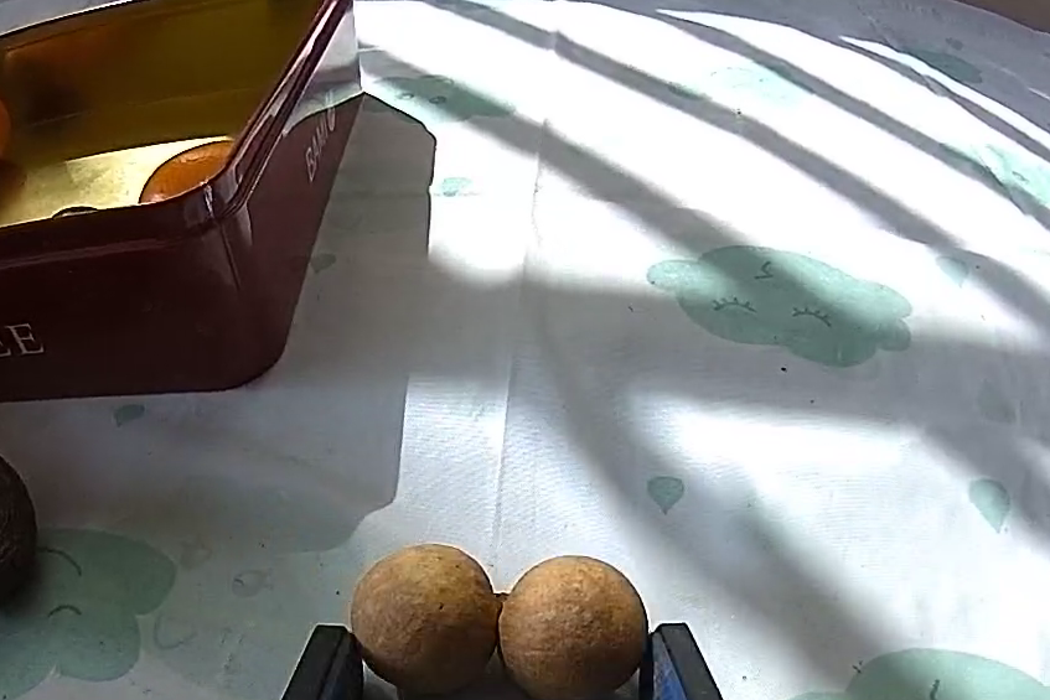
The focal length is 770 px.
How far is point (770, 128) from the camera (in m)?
0.252
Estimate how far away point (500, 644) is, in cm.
11.6
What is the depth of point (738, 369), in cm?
17.1
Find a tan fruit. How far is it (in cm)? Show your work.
Pixel: (575, 620)
Opposite edges: (500, 630), (646, 630)
Apparent size = 646 − 500 = 146 px
True size ≈ 2.2 cm
Depth = focal length × true size / apparent size = 770 × 2.2 / 146 = 11.6 cm
